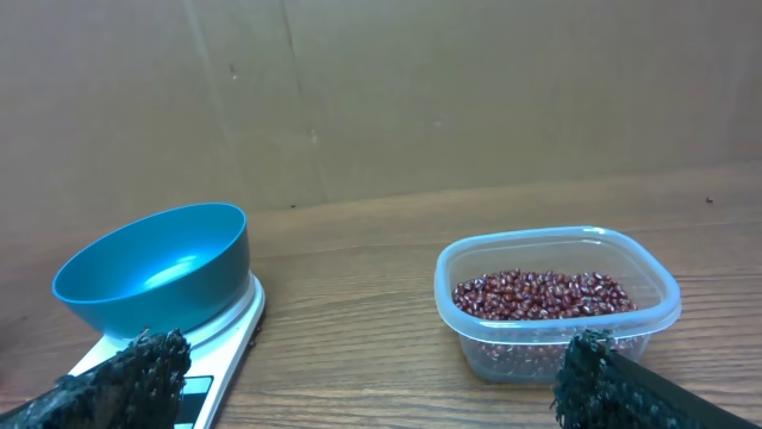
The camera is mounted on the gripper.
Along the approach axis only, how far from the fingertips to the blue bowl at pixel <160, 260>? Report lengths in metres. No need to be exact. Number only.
0.29
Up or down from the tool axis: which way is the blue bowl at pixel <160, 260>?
down
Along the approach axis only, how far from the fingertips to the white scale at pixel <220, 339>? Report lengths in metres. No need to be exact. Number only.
0.20
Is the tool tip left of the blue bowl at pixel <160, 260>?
No.
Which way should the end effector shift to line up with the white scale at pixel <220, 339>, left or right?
left
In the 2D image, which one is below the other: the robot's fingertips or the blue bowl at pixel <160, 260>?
The robot's fingertips.
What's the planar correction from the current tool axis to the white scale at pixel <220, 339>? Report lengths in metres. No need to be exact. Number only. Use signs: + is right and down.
(-0.14, 0.18)
